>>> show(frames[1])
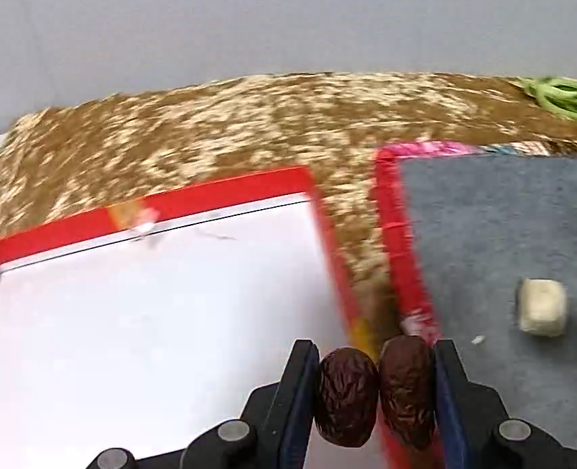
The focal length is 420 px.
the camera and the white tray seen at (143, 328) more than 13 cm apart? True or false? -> true
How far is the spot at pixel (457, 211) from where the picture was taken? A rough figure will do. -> approx. 25 cm
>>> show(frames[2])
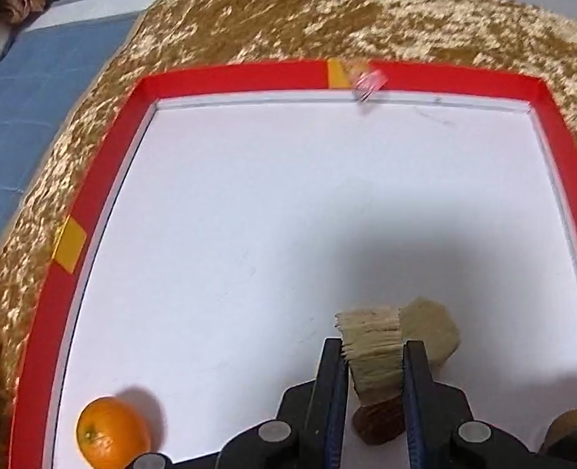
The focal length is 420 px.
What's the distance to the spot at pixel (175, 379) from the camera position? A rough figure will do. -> approx. 17 cm
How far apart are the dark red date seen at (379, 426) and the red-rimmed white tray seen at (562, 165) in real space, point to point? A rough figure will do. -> approx. 17 cm
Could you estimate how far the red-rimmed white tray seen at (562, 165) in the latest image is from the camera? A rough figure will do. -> approx. 19 cm
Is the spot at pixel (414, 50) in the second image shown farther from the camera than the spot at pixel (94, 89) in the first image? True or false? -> false
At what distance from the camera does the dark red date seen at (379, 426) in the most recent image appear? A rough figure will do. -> approx. 13 cm
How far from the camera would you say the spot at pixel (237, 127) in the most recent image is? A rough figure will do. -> approx. 25 cm
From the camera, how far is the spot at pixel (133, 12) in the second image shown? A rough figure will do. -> approx. 36 cm
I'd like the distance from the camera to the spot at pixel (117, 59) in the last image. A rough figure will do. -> approx. 32 cm
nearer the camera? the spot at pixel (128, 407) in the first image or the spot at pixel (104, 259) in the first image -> the spot at pixel (128, 407) in the first image
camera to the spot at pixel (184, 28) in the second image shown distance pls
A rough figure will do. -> approx. 32 cm
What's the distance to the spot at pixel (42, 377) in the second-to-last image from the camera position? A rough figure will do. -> approx. 21 cm
